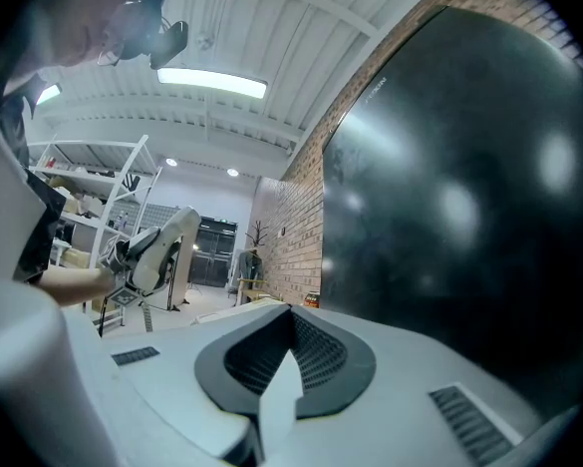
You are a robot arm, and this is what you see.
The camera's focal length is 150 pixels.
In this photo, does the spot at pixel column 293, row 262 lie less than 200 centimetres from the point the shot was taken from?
yes
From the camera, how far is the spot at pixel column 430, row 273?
approx. 10 centimetres
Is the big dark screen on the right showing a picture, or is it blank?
Blank, just reflections
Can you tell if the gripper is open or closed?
Not clear from this view
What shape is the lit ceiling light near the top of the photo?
It's a long, narrow rectangle.
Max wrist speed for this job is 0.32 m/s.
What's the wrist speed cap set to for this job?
The wrist speed is capped at 0.32 m/s.
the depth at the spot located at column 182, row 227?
approx. 29 centimetres
